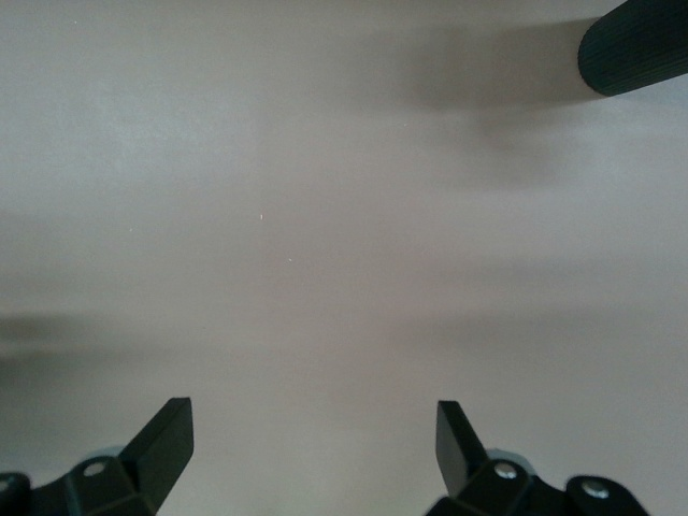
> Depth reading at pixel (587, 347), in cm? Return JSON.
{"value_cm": 58.7}
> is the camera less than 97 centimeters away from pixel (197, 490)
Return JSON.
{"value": true}
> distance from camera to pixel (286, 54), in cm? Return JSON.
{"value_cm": 50.6}
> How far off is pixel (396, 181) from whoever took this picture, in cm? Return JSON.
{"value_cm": 53.7}
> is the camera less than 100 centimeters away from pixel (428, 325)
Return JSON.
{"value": true}
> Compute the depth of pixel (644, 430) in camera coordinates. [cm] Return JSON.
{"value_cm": 61.4}
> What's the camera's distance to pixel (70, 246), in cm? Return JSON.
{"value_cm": 54.5}
